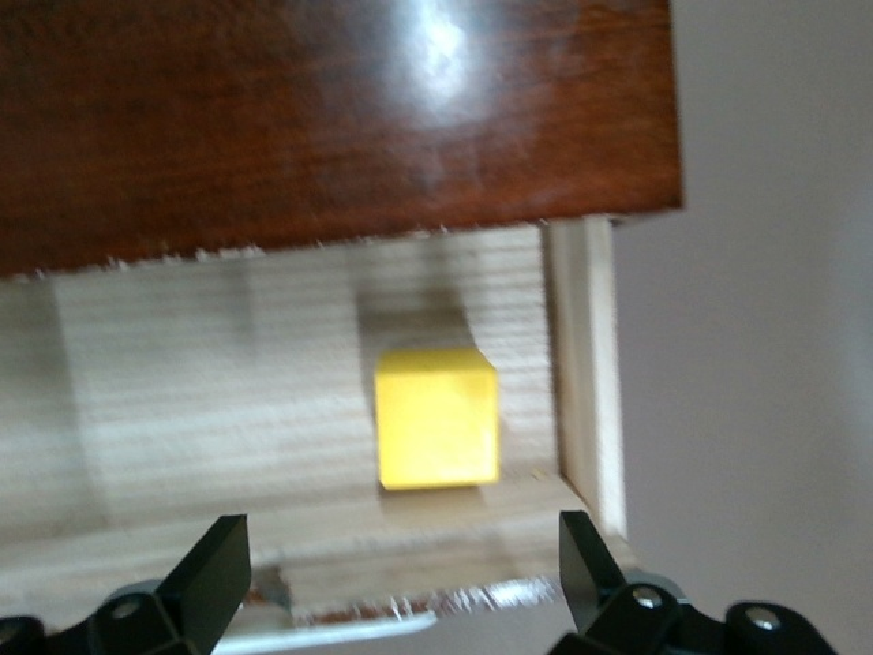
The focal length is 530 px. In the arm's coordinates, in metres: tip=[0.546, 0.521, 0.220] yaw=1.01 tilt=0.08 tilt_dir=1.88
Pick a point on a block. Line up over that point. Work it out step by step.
Block: at (438, 422)
Going straight down, the gripper lands at: (405, 470)
Gap right in the image ≈ 0.014 m
Gap up in the image ≈ 0.019 m
Image right, in the arm's axes = (cos(yaw), sin(yaw)) = (cos(1.01), sin(1.01)) = (0.532, 0.847)
Image up, in the arm's axes = (-sin(yaw), cos(yaw)) = (-0.847, 0.532)
Move = gap right × image right + gap up × image up = 0.014 × (0.532, 0.847) + 0.019 × (-0.847, 0.532) = (-0.009, 0.022) m
Goal = tip + move = (0.546, 0.521) + (-0.009, 0.022) = (0.537, 0.543) m
Distance to move = √((-0.009)² + 0.022²) = 0.024 m
Lined up before the move (within 0.02 m)? 0.024 ≥ 0.02, so no
